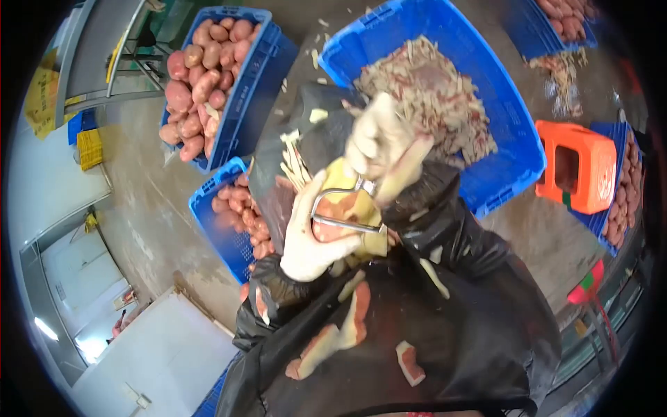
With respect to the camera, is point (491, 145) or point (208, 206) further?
point (208, 206)

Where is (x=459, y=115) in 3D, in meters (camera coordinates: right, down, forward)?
(0.418, -0.298, 0.579)

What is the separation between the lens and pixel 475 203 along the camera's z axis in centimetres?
47.3

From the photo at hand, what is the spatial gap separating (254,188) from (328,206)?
0.232m

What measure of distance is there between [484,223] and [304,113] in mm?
819

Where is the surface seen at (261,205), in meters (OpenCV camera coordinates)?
(-0.154, 0.002, 0.431)

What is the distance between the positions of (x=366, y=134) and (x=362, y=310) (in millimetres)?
193

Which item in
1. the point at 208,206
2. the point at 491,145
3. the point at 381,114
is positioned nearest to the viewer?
the point at 381,114

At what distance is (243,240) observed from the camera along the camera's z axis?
2.942 feet

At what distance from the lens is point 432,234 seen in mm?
244

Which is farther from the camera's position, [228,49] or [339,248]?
[228,49]

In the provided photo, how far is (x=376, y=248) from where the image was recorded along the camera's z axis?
0.322 metres

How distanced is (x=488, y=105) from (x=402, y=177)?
61.4 centimetres

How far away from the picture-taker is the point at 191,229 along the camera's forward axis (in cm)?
117.4

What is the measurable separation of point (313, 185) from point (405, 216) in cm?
13.2

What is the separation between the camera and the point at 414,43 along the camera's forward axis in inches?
22.09

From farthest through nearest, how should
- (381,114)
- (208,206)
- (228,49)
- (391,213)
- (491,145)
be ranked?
1. (208,206)
2. (491,145)
3. (228,49)
4. (391,213)
5. (381,114)

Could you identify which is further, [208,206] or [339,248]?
[208,206]

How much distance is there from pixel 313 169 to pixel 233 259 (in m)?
0.716

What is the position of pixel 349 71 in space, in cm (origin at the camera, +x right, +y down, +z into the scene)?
(4.8, -42.7, 58.5)

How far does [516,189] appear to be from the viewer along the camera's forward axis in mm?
403

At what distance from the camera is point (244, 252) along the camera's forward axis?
34.47 inches

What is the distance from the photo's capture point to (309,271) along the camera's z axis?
26.8cm
